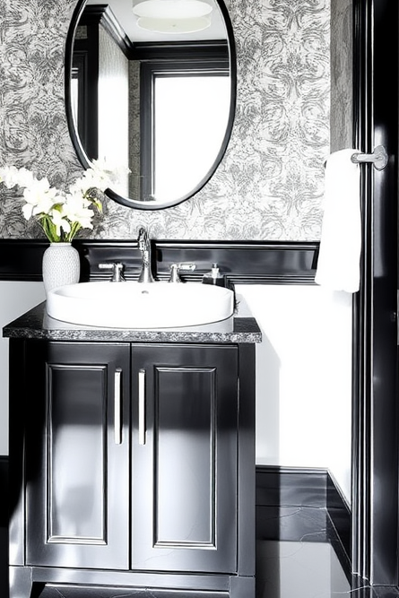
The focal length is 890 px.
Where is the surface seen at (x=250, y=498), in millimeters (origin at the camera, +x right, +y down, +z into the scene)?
(133, 528, 2418)

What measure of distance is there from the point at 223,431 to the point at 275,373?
913 mm

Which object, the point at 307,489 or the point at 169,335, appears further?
the point at 307,489

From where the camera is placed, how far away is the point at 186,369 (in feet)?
7.94

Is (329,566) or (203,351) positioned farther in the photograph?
(329,566)

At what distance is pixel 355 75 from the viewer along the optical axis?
2754 millimetres

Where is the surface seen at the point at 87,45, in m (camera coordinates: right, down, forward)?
(-0.41, -0.93, 3.22)

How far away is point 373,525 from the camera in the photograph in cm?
273

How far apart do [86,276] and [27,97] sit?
71 cm

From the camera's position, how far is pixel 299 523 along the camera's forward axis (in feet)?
10.7

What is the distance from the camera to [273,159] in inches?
128

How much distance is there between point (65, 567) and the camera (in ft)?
8.01

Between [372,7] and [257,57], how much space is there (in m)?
0.62

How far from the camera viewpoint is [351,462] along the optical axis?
2.96 meters

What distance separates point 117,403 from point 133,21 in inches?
59.7

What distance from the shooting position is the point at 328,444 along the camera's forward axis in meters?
3.28

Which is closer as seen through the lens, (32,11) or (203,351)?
(203,351)

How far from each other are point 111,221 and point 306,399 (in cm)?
96

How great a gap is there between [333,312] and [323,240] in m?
0.53

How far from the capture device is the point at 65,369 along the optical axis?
2.42 metres

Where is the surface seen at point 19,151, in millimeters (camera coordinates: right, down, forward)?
(-675, -552, 3290)
